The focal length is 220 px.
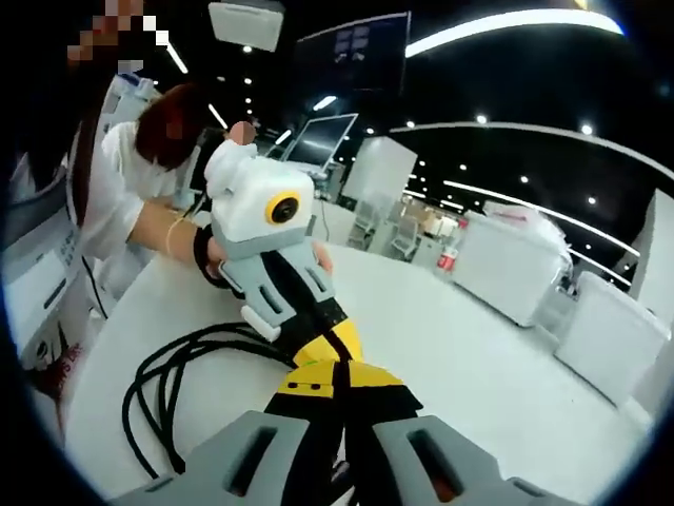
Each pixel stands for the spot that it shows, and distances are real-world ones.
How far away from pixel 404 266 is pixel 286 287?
0.62 meters

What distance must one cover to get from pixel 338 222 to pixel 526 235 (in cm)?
173.0

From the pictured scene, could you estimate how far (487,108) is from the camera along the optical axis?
2.10 metres

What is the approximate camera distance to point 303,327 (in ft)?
0.48

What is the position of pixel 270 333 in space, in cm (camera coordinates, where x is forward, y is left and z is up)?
(13.8, 5.3, -5.4)

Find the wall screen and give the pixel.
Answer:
[353, 44]

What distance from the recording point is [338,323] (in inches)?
6.41

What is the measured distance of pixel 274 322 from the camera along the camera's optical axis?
140 millimetres

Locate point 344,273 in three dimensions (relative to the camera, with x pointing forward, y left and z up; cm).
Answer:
(44.9, 0.6, -3.9)

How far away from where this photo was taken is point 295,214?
149mm

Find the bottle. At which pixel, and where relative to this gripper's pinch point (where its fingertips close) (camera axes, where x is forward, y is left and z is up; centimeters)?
(449, 259), offset (64.0, -36.5, 3.4)

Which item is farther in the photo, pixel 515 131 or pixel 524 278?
pixel 515 131

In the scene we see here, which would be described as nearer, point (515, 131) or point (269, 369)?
point (269, 369)

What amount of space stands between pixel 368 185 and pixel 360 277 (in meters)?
4.15

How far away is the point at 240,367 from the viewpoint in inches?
5.61

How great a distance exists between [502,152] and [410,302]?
13.223 ft

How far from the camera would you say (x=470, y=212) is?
715mm

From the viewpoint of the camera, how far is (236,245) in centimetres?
13.6

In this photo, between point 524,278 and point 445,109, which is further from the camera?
point 445,109
